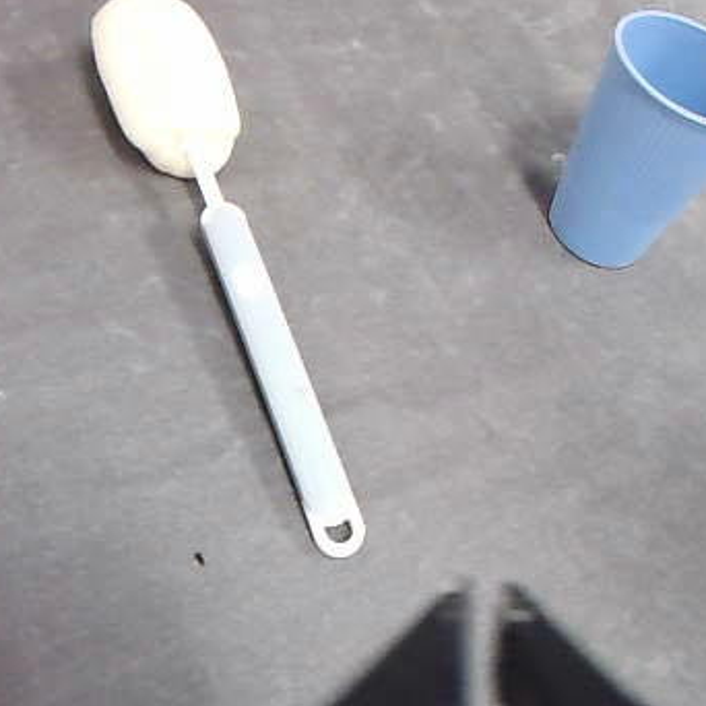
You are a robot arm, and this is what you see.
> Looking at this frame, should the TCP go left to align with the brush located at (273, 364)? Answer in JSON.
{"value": true}
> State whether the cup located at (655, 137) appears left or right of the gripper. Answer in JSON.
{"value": "right"}
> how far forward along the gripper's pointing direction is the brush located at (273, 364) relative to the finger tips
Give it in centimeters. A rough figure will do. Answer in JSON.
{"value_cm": 25}
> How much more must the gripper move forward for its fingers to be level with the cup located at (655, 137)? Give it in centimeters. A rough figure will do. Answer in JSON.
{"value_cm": 34}
